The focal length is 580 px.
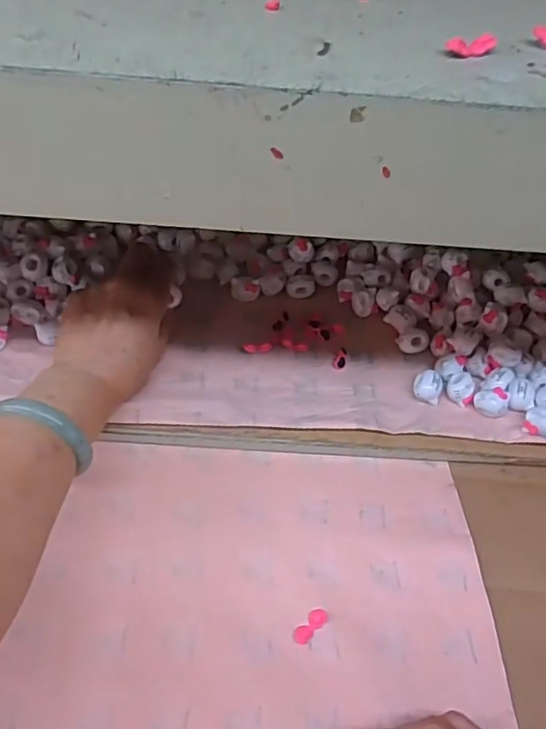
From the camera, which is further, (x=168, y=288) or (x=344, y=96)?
(x=168, y=288)

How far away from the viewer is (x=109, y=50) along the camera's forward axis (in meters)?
0.240

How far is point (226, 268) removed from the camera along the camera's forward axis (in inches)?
21.39

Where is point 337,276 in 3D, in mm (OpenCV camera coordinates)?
(61, -83, 542)

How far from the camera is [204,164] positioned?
258 millimetres

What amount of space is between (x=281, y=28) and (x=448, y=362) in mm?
292

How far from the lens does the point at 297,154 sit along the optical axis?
25.0 cm

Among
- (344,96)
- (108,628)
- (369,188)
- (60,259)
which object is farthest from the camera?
(60,259)

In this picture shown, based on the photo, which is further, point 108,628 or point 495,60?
point 108,628

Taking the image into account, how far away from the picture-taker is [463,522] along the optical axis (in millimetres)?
415

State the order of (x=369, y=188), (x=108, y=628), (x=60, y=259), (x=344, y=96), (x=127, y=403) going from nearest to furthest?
(x=344, y=96) → (x=369, y=188) → (x=108, y=628) → (x=127, y=403) → (x=60, y=259)

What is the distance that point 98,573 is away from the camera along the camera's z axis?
15.14 inches

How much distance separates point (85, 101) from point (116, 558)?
283 mm

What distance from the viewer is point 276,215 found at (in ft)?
0.902

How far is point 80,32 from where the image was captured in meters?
0.249

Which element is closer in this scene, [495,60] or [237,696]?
[495,60]

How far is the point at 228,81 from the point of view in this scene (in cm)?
23.0

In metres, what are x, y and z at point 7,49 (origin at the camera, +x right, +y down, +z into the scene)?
(-0.106, -0.126, 0.237)

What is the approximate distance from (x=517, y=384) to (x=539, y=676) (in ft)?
0.666

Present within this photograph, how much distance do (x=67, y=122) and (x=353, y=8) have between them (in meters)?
0.148

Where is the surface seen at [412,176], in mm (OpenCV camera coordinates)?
(62, -83, 254)

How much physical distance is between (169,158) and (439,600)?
315mm

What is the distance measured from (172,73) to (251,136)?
0.126 ft
